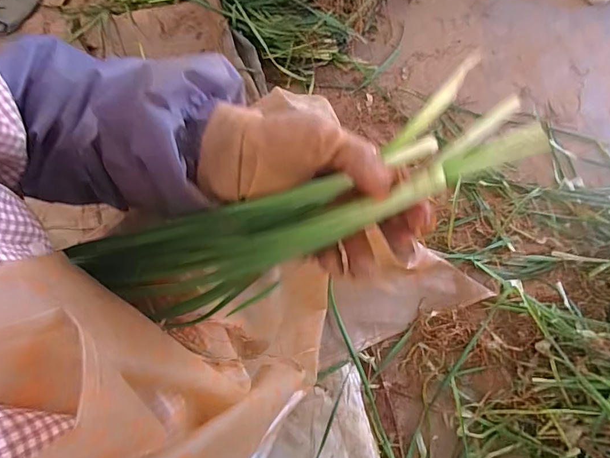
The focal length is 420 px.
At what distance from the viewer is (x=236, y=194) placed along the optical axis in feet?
0.971

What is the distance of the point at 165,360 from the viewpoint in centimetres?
30.4

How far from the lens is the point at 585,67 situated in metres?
0.938

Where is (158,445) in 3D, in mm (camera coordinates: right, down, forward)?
(-101, 150, 287)

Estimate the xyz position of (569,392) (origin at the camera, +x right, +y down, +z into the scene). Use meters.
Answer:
(0.440, 0.272, 0.677)

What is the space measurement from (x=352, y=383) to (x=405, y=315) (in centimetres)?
15.5

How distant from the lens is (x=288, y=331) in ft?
1.824

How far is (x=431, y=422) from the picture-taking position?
0.700m

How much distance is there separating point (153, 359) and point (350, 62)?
0.805 metres

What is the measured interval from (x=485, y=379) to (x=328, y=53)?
2.331ft

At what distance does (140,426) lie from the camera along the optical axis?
25.8 centimetres

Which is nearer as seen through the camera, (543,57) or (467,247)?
(467,247)

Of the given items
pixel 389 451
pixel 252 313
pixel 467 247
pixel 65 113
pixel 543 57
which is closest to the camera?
pixel 65 113

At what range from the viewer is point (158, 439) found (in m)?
0.286

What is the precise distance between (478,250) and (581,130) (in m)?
0.392

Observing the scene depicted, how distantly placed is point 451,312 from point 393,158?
21.83 inches

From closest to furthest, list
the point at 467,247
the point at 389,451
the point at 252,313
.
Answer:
1. the point at 252,313
2. the point at 389,451
3. the point at 467,247

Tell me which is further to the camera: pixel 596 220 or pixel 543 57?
pixel 543 57

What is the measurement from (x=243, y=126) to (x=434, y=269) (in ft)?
1.938

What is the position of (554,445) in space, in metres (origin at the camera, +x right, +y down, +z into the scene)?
(0.405, 0.350, 0.660)

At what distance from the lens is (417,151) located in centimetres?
26.5

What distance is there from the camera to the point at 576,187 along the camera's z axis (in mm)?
843

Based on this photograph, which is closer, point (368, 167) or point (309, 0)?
point (368, 167)
